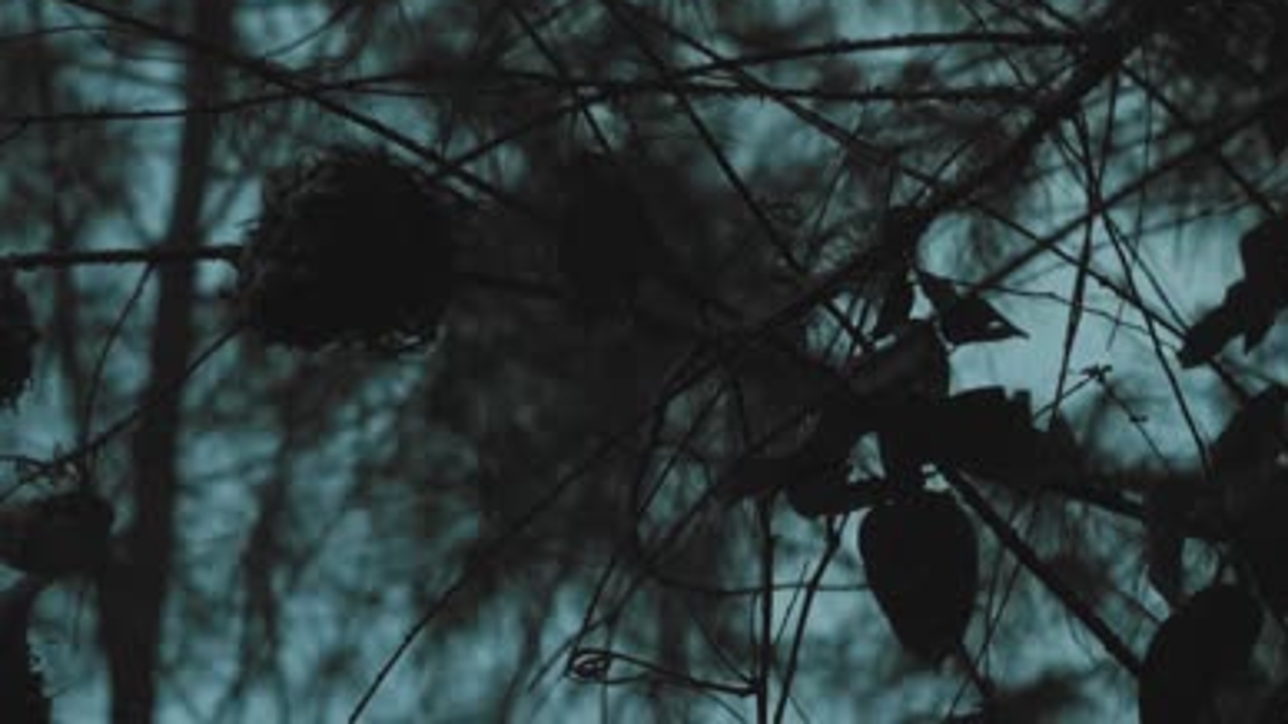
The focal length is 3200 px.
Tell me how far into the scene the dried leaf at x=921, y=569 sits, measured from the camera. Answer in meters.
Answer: 1.258 meters
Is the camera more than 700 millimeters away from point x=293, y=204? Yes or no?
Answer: Yes
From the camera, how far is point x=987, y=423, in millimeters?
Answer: 1265 millimeters
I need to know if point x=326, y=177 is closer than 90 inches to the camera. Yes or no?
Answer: Yes
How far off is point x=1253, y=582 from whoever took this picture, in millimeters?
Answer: 1308 millimeters
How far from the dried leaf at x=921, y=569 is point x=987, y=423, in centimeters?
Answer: 6.3 centimeters
